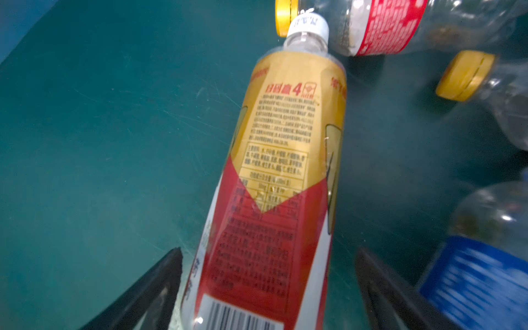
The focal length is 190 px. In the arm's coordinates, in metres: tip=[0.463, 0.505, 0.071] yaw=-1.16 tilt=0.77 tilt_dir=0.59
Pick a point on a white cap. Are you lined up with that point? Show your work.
White cap: at (308, 22)
Going straight down, the gripper lands at: (262, 258)
Error right in the image ~ 0.031 m
Error up in the image ~ 0.123 m
Image right, in the arm's axes = (cos(yaw), sin(yaw)) = (cos(-1.16), sin(-1.16)) = (0.399, -0.917)
Image up, in the arm's axes = (-sin(yaw), cos(yaw)) = (0.917, 0.399)
Move = error right * image right + error up * image up = 0.031 * (0.399, -0.917) + 0.123 * (0.917, 0.399) = (0.125, 0.021) m
New position = tip + move = (0.463, 0.505) + (0.125, 0.021) = (0.588, 0.526) m
Length of the move = sqrt(0.125**2 + 0.021**2) = 0.127 m
Lined up (within 0.02 m)? 0.127 >= 0.02, so no
